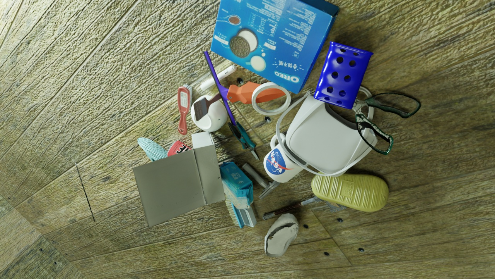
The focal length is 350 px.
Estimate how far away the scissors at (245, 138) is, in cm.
100.4
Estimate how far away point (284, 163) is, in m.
0.895
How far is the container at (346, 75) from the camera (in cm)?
71.5
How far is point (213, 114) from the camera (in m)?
0.972
